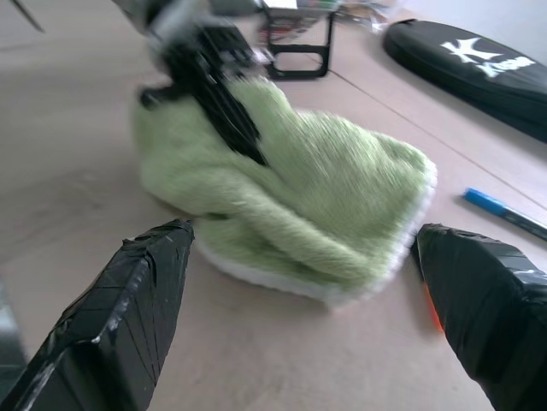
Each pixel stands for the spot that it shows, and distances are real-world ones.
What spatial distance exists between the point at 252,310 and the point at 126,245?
12.0cm

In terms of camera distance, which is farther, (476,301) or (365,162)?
(365,162)

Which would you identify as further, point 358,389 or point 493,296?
point 358,389

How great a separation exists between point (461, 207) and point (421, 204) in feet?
0.338

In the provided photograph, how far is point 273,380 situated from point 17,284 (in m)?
0.146

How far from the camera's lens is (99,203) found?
221mm

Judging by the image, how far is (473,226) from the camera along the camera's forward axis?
254mm

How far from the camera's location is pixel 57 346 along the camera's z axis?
53 millimetres

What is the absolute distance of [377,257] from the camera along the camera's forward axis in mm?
175

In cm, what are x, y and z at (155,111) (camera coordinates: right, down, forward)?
(-7.2, -5.8, 20.9)

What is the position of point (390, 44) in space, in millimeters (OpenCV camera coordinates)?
(163, -219, 454)

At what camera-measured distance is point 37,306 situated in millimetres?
173

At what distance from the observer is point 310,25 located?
0.369 metres

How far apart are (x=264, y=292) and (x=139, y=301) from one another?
134mm

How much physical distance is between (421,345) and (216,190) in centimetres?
14.3

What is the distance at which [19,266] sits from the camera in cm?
18.6

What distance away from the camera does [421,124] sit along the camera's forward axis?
0.345 m

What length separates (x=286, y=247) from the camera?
17.6 centimetres

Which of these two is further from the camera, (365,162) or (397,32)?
(397,32)

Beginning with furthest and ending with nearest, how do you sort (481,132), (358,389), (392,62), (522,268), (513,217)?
(392,62) → (481,132) → (513,217) → (358,389) → (522,268)

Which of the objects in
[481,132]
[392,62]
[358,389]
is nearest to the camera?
[358,389]

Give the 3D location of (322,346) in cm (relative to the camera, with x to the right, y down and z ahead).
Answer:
(2.8, 7.5, 17.9)

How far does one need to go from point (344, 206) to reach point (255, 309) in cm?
7.5
